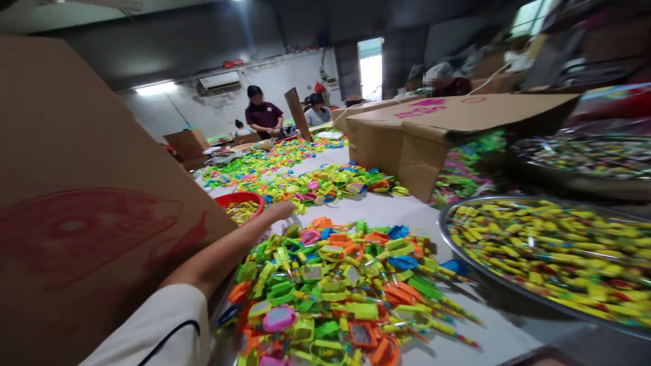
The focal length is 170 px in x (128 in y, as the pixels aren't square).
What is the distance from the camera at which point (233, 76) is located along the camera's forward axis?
355.1 cm

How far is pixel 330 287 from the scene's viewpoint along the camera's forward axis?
13.66 inches

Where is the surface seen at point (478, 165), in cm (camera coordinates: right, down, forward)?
(52.0, -8.0, 67.1)

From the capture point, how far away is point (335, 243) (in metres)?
0.400

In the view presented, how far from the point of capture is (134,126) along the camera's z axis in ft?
0.848

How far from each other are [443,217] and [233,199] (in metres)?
0.761

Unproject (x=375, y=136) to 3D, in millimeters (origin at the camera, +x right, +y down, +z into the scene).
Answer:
(188, -238, 698)

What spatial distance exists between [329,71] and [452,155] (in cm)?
491.1

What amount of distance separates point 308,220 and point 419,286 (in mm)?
394

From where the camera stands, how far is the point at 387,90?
5.323 meters

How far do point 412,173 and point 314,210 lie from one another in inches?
15.74

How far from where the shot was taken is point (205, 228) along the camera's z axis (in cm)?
37.2

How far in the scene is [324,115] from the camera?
2.415m

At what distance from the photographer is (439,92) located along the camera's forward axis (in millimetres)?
1883

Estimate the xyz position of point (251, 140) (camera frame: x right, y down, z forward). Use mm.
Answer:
(-1633, -1255, 3524)

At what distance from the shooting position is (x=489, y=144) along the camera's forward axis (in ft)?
2.540
